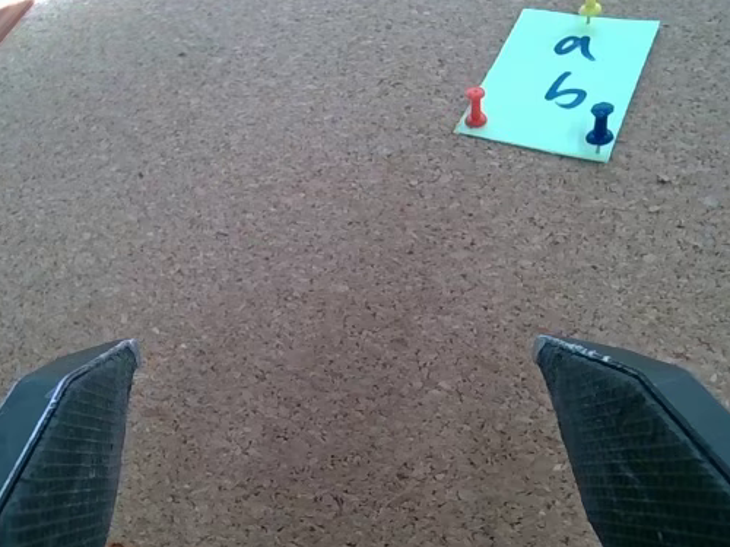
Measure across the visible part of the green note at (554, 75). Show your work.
Real size ≈ 5.1 cm
Endpoints: (493, 63), (632, 92)
Apparent size = √((632 − 493)² + (92 − 63)²) = 142 px
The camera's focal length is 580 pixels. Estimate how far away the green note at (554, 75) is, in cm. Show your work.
Depth = focal length × real size / apparent size = 580 × 5.1 / 142 = 20.8 cm
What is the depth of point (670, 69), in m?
0.206
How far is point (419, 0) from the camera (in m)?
0.257
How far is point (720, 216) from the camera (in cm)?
17.2
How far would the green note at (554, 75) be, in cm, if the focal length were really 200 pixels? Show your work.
Depth = focal length × real size / apparent size = 200 × 5.1 / 142 = 7.2 cm
